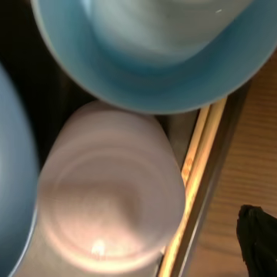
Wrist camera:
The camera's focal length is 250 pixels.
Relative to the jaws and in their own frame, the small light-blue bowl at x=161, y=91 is 30 millimeters right, 36 millimeters up and 70 millimeters forward.
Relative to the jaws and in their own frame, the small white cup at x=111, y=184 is 1 millimeter right, 17 millimeters up and 4 millimeters forward.
